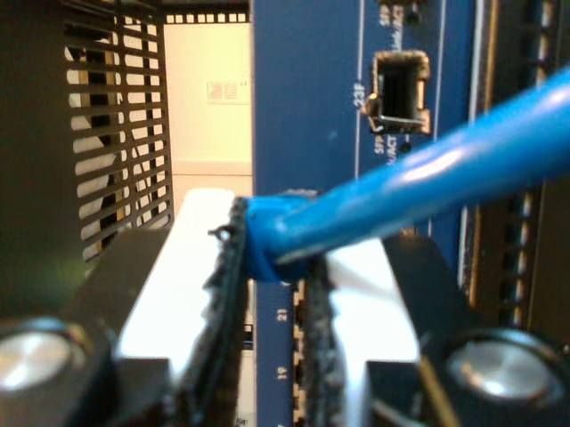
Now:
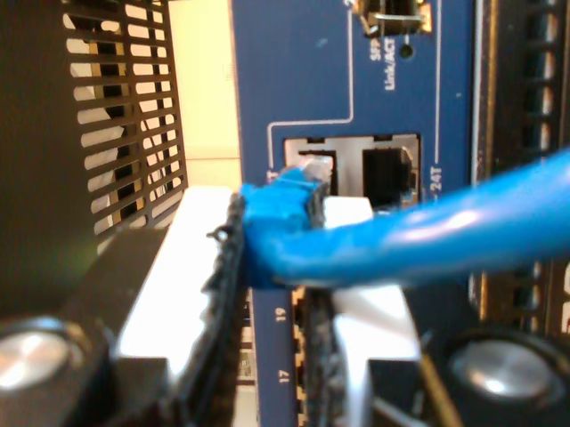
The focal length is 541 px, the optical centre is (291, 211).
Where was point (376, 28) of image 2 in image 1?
[381, 127]
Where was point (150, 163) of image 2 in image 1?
[137, 172]
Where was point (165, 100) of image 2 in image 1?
[154, 110]
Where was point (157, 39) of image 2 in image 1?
[149, 51]
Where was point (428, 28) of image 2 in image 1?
[427, 130]
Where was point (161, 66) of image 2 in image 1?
[152, 77]
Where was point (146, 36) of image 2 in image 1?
[139, 47]
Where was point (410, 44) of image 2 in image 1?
[409, 141]
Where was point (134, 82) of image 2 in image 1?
[127, 92]
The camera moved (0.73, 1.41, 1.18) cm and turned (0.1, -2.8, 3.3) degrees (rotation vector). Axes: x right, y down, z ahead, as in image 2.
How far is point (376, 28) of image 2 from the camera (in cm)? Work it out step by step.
In image 1: (381, 127)
Lens distortion: small
Corrected for the turn = (381, 127) rotated by (-0.1, 2.8, -3.3) degrees = (403, 121)
Parallax in y = 121 - 28 = 93 px
Pixels from centre = 121 - 211 = -90 px
Depth = (focal length * move down - pixels from centre * move ahead) / parallax = (541 * 1.41 - (-90) * 1.18) / 93 = (762.81 - (-106.2)) / 93 = 869.01 / 93 = 9.3 cm
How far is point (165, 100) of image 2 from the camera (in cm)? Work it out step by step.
In image 1: (154, 110)
Lens distortion: small
Corrected for the turn = (154, 110) rotated by (-0.1, 2.8, -3.3) degrees = (176, 119)
Parallax in y = 119 - 100 = 19 px
Pixels from centre = 119 - 211 = -92 px
Depth = (focal length * move down - pixels from centre * move ahead) / parallax = (541 * 1.41 - (-92) * 1.18) / 19 = (762.81 - (-108.56)) / 19 = 871.37 / 19 = 45.9 cm
